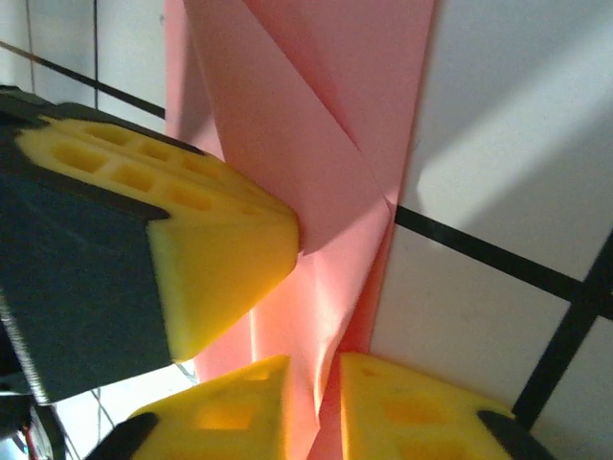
Question: does the spot at pixel 288,339 sit closer to the lens than the spot at pixel 278,367 does
Answer yes or no.
Answer: No.

Question: In this picture, how far from the camera is the spot at pixel 295,138? Reply in plain English.
Answer: The spot at pixel 295,138 has a depth from the camera of 96 mm.

Question: Depth estimate for the spot at pixel 72,269, please. Reply in plain English.
Answer: The spot at pixel 72,269 sits 69 mm from the camera.

Question: Verify: the spot at pixel 611,295 has smaller depth from the camera than the spot at pixel 390,284. Answer yes or no.
Answer: Yes.

Question: Is the spot at pixel 181,314 more than 55 mm from where the picture was taken? Answer yes or no.
Answer: Yes.

Question: Let me check the distance from the spot at pixel 72,269 to the spot at pixel 288,339. Reply in plain English.
Answer: The spot at pixel 72,269 and the spot at pixel 288,339 sit about 61 mm from each other.

